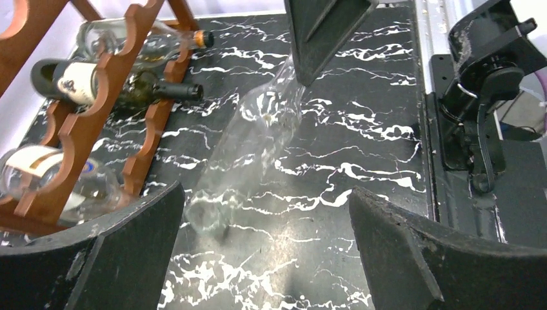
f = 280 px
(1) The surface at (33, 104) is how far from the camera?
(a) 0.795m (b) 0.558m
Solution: (b) 0.558m
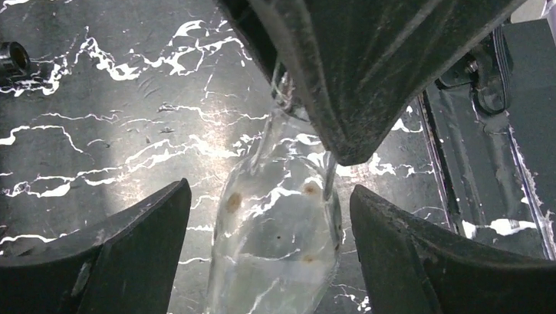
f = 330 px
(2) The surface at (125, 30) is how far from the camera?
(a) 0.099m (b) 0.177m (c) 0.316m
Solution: (c) 0.316m
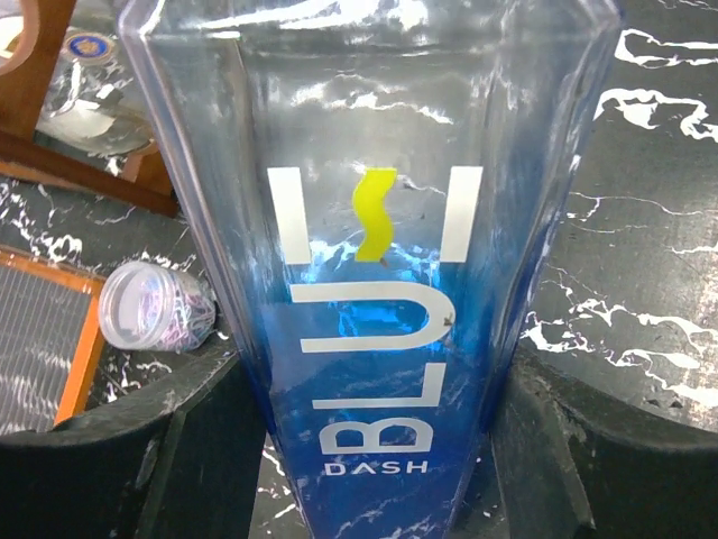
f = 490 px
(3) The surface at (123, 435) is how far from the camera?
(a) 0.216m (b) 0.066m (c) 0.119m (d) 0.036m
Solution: (b) 0.066m
